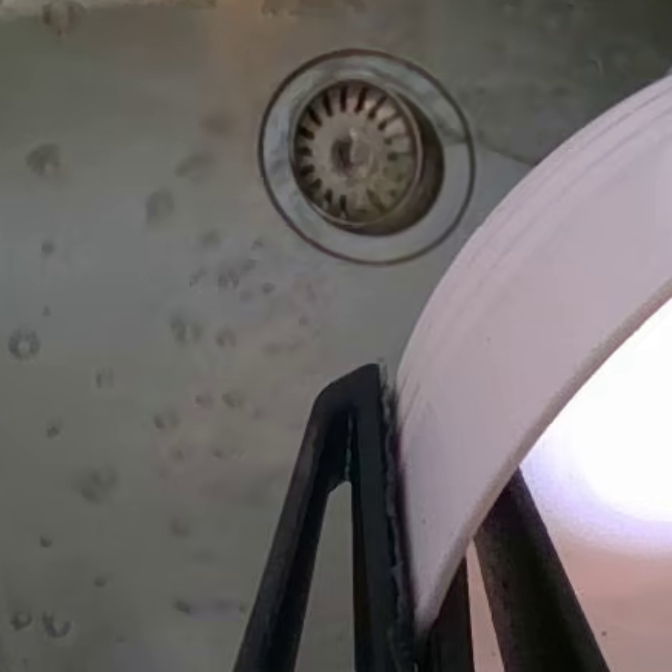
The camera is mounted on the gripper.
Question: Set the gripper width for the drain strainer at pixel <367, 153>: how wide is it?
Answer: 11.5 cm

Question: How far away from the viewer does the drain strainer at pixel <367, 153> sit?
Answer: 53.2 cm

